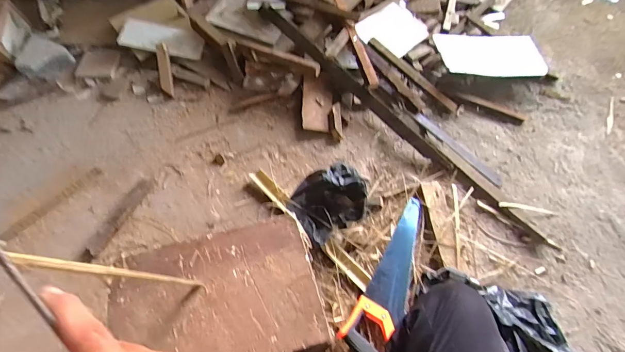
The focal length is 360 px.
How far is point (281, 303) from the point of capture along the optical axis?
1.855ft

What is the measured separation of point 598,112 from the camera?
116.1cm

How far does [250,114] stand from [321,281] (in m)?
0.543

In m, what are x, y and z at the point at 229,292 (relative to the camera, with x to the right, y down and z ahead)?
(-0.133, 0.187, 0.570)

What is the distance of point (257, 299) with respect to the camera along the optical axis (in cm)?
56.7

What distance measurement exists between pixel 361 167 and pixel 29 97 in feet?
3.365

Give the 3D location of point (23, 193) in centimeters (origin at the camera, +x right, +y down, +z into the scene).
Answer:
(-72.3, 4.5, 88.9)

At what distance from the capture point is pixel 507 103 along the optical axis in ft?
3.785

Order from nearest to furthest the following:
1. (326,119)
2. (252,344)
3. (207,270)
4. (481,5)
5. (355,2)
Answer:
1. (252,344)
2. (207,270)
3. (326,119)
4. (355,2)
5. (481,5)

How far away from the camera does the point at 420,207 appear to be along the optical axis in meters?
0.917

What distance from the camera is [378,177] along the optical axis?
3.205 ft

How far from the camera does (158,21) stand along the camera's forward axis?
1.183m

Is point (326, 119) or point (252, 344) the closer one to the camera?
point (252, 344)

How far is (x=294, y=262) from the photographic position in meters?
0.600

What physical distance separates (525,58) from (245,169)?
1008mm

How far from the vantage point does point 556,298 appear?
2.711 ft

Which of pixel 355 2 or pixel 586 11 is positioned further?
pixel 586 11

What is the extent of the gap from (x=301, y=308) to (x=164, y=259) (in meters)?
0.244

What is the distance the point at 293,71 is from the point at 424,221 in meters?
0.576

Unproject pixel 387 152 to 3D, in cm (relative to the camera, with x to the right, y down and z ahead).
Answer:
(21.7, -6.9, 102.9)

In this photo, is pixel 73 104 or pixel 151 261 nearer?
pixel 151 261

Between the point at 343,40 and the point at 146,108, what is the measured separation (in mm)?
625

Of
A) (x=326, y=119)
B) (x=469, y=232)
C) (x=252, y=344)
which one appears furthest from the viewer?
(x=326, y=119)
